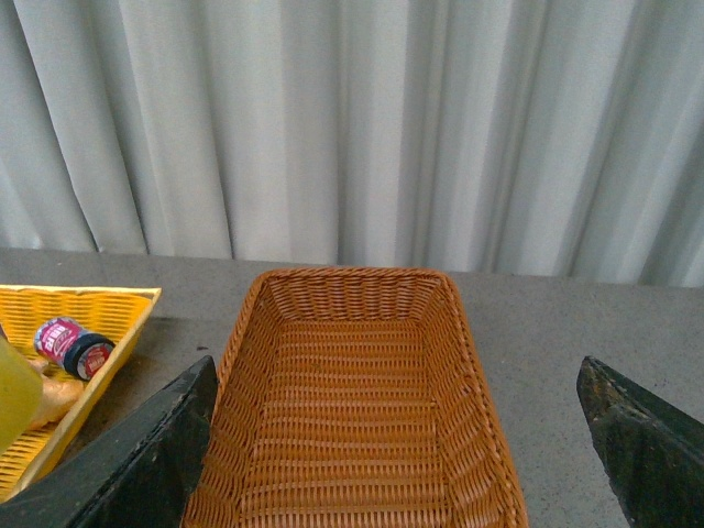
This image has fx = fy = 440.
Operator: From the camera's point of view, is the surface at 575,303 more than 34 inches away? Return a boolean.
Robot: False
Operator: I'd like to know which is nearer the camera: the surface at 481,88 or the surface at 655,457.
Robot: The surface at 655,457.
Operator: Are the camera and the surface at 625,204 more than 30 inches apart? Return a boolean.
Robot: False
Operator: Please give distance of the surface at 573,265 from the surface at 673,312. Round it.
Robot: 6 inches.
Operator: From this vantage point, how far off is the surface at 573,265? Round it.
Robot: 27 inches.
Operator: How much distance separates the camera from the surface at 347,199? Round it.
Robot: 26 inches.
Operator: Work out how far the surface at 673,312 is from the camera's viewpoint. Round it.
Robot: 23 inches.
